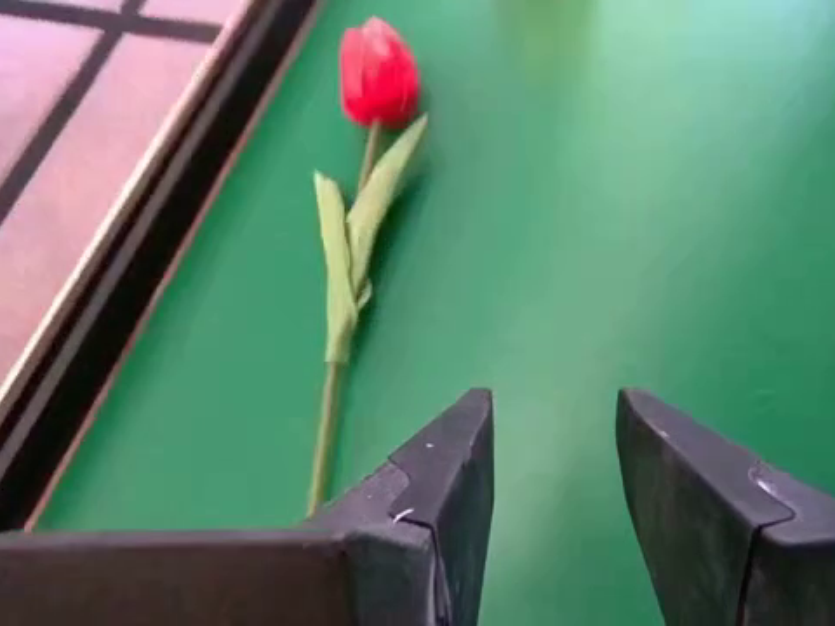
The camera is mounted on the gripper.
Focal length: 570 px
[INFO] approach-axis distance from the jaw tips to the stem located at (329, 397) (mm): 96
[INFO] gripper approach distance the flower located at (380, 75) (mm): 169
[INFO] fingertips to the leaf located at (329, 199) (mm; positive means left and up and forward): [86, 21, 149]
[INFO] the flower located at (380, 75) alignment move from the gripper axis (mm; use signs: + is left and up): [65, 71]
[INFO] sideways move to the stem located at (329, 397) (mm; use signs: + is left): 77
